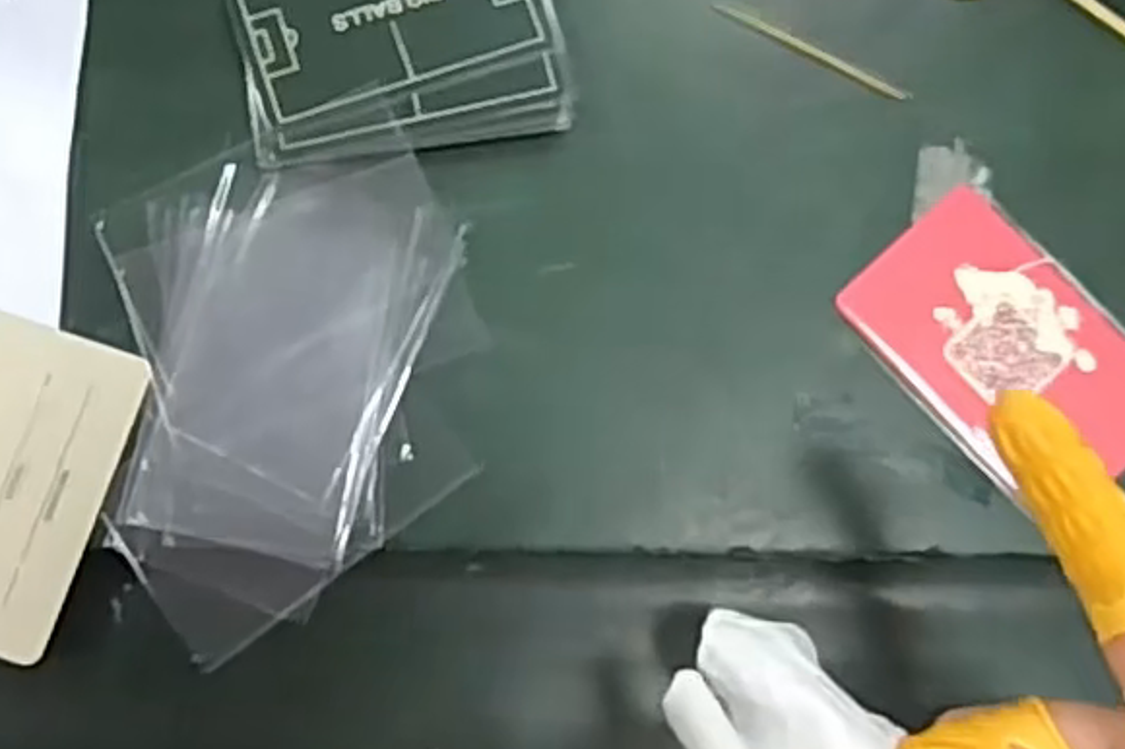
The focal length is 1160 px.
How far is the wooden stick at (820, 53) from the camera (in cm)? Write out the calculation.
Opposite edges: (715, 5), (907, 101)
Physical size ≈ 6.3 cm
Size in pixels = √((907 − 715)² + (101 − 5)²) = 215 px
Distance = focal length × physical size / size in pixels = 1160 × 6.3 / 215 = 34.0 cm
